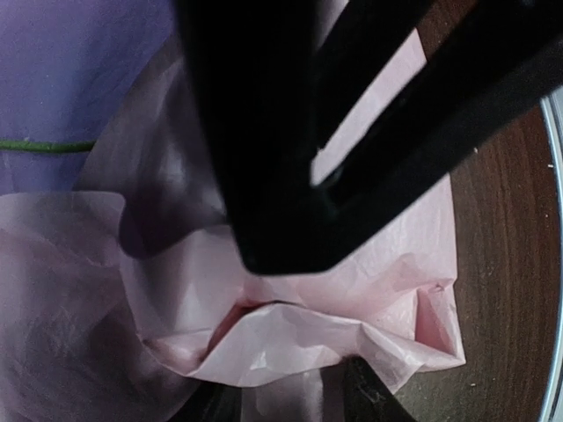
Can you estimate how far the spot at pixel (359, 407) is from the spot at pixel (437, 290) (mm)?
My estimate is 58 millimeters.
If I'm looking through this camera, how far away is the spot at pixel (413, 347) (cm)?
About 8.3 centimeters.
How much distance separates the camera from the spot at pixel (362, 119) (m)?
Estimated at 0.098 meters.
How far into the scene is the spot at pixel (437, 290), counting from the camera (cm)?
About 10.8 centimeters.
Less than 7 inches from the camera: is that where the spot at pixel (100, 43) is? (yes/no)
yes
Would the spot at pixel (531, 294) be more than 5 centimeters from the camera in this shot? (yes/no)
yes
